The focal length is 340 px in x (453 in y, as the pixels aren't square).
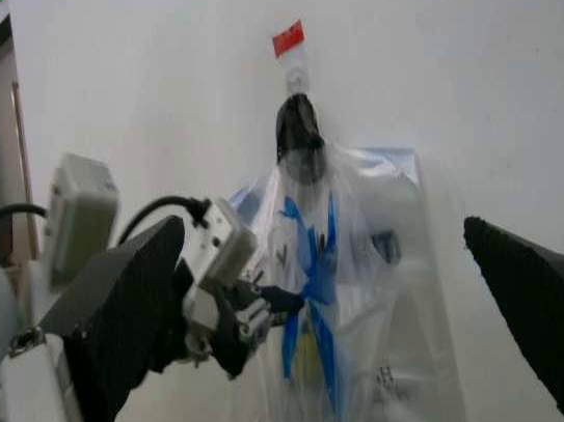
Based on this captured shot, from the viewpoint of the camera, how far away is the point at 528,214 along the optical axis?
0.36 meters

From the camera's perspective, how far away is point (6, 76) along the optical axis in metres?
3.28

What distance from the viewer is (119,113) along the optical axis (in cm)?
69.6

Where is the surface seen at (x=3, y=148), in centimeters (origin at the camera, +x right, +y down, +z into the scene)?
(-272.6, -45.6, 331.6)

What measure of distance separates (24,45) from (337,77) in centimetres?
86.5

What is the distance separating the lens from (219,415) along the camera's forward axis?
585 millimetres

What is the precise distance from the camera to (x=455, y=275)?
1.309 feet

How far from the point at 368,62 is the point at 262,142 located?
18.0 cm

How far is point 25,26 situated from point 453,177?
1.03 metres

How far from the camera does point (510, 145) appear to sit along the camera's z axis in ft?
1.22

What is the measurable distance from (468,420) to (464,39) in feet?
1.11

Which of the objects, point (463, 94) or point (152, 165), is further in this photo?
point (152, 165)

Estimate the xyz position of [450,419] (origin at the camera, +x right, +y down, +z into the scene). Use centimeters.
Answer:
(20.1, 18.8, 39.5)

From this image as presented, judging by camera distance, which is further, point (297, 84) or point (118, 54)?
point (118, 54)

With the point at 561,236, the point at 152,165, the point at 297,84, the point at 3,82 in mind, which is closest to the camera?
the point at 561,236

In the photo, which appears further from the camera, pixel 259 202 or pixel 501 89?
pixel 259 202

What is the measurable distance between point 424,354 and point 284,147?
26.9 cm

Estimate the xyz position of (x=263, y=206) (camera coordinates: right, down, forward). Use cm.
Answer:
(-2.9, -0.4, 50.1)

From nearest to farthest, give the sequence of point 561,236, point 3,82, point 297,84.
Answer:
point 561,236 < point 297,84 < point 3,82

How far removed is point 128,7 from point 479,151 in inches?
25.80

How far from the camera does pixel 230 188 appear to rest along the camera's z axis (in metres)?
0.56

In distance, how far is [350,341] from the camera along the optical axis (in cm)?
42.4

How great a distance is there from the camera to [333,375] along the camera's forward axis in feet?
1.37
